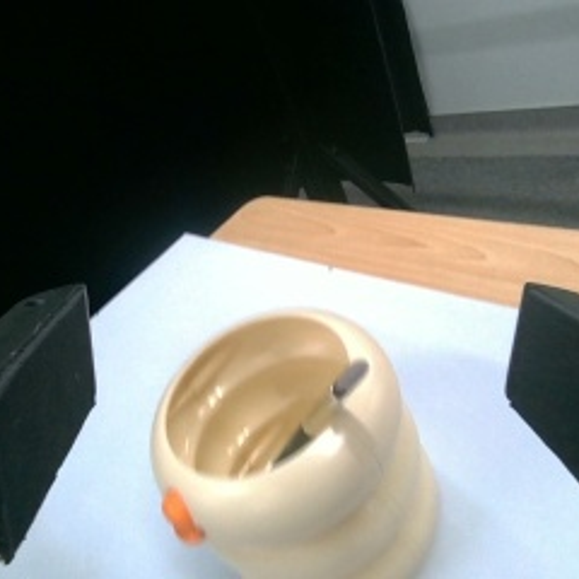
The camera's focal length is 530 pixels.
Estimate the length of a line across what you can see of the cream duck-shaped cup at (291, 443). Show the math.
Real span ≈ 10.4 cm
Opposite edges: (153, 443), (420, 443)
Span in the image = 420 - 153 = 267 px
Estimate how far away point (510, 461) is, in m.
0.238
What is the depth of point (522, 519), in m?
0.218
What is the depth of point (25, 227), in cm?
112.0
